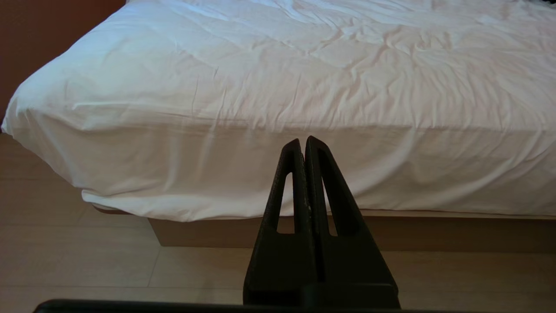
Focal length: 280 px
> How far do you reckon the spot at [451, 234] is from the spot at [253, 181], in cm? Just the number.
70.0
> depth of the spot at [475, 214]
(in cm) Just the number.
64.7
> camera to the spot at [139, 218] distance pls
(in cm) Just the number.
102.5
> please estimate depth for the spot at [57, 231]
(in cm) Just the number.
101.1
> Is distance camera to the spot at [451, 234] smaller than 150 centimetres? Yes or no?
yes
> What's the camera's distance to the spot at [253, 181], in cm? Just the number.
60.6
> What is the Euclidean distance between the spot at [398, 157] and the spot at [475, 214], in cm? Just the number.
27.8
